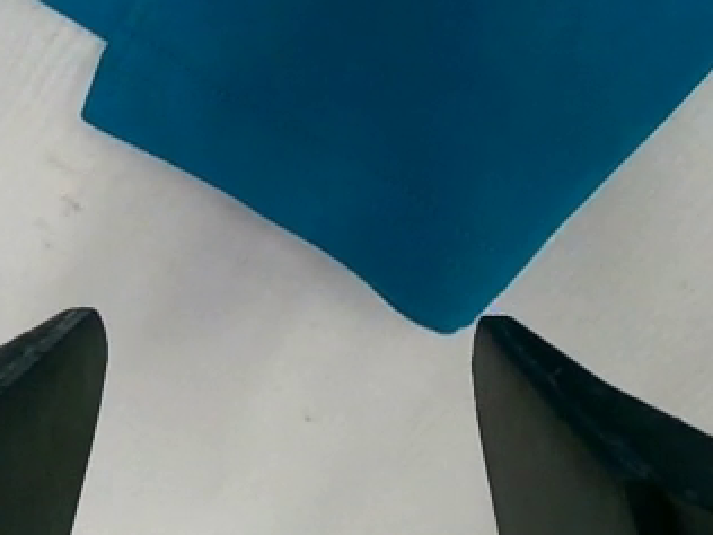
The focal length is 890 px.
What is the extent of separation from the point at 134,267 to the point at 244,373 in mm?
39

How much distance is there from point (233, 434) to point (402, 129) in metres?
0.097

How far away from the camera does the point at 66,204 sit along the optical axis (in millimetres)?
205

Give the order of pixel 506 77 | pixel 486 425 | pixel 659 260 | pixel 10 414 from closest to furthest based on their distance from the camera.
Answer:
pixel 10 414 → pixel 486 425 → pixel 506 77 → pixel 659 260

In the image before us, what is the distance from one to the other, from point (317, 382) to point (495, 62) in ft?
0.304

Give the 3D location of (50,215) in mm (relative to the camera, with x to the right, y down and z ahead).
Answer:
(-73, -12, 207)

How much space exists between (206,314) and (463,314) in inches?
2.47

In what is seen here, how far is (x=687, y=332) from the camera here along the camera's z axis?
0.704ft

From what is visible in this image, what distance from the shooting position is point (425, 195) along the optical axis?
197 millimetres

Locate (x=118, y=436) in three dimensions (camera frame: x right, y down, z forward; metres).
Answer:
(-0.064, 0.046, 0.238)

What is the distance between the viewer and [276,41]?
18.1 centimetres

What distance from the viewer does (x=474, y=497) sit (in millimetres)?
242

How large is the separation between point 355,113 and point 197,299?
6.2 centimetres

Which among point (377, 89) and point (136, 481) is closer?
point (377, 89)

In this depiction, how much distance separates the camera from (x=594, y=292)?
21.0cm

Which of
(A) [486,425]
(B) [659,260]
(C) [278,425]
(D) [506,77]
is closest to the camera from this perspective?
(A) [486,425]

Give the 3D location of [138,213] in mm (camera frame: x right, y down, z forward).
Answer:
(-51, -13, 205)

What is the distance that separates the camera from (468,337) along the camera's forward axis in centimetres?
21.8

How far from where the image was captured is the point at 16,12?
0.601 ft

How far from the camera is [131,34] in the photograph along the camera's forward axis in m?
0.182

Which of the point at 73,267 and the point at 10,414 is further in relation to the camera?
the point at 73,267

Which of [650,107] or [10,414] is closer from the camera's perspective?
[10,414]

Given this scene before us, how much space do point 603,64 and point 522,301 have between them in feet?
0.195
